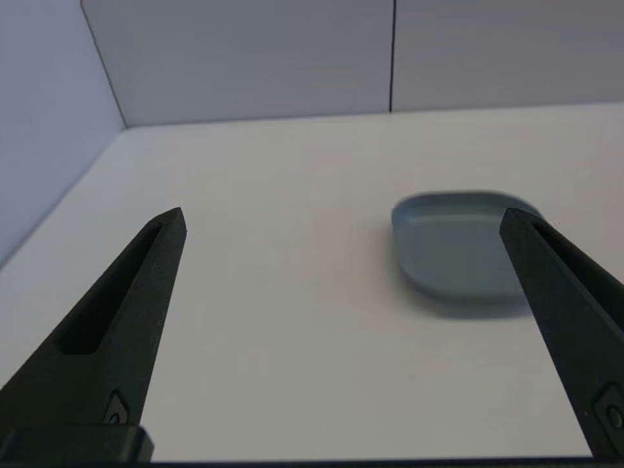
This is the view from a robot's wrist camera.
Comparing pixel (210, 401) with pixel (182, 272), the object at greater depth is pixel (182, 272).
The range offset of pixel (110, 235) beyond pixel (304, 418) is 17 centimetres.
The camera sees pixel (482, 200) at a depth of 40 centimetres.
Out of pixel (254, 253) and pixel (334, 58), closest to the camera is pixel (254, 253).
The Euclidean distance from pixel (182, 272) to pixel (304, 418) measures 18 centimetres.
